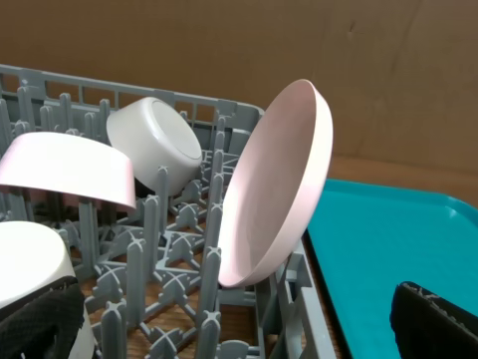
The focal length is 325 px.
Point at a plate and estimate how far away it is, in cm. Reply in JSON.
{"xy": [278, 179], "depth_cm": 29.2}
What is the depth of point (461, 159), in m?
0.682
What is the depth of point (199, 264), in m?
0.320
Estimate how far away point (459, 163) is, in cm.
68.6
